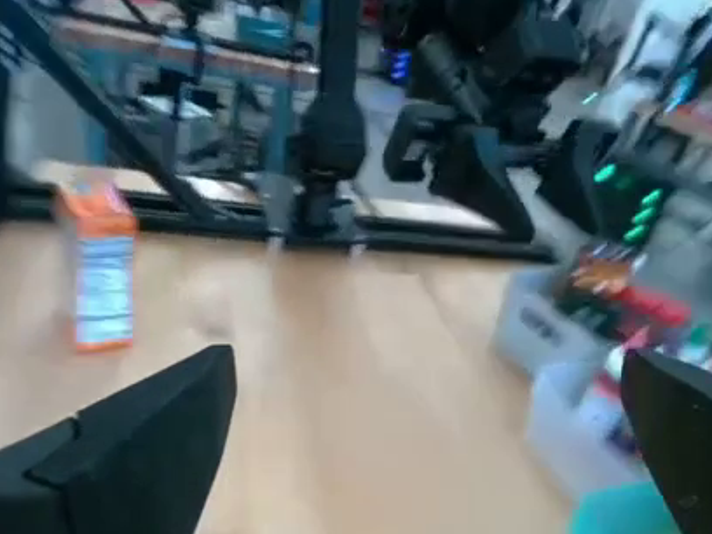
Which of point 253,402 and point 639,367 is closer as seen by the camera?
point 639,367

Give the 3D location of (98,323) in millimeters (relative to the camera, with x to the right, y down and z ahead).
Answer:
(-209, 46, 468)

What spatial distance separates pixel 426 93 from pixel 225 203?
0.39 metres

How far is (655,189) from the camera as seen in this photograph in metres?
3.41

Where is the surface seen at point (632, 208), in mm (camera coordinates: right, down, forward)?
(1745, -368, 3489)

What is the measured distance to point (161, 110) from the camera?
3190 mm

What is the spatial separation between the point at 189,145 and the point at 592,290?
8.903ft

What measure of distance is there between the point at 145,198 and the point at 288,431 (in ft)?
1.31

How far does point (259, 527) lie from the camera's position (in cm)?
36.6

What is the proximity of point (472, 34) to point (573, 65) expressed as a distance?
82 millimetres

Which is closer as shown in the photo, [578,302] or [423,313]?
[578,302]

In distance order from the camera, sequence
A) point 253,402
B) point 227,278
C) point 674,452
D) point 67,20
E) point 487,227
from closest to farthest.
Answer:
1. point 674,452
2. point 253,402
3. point 227,278
4. point 487,227
5. point 67,20

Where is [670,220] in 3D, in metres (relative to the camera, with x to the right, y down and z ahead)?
(2.093, -0.307, 3.661)

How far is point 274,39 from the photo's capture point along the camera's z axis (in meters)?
2.03

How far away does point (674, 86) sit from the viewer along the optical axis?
3709 millimetres

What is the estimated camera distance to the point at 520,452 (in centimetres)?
47.7

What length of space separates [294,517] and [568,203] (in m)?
0.29

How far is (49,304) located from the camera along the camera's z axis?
1.719 ft

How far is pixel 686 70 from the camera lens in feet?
12.11

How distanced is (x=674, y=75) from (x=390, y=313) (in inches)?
156.44

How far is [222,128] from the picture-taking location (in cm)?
304.1

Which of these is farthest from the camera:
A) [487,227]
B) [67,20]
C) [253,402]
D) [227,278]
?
[67,20]

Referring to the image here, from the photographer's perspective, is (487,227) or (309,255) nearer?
(309,255)
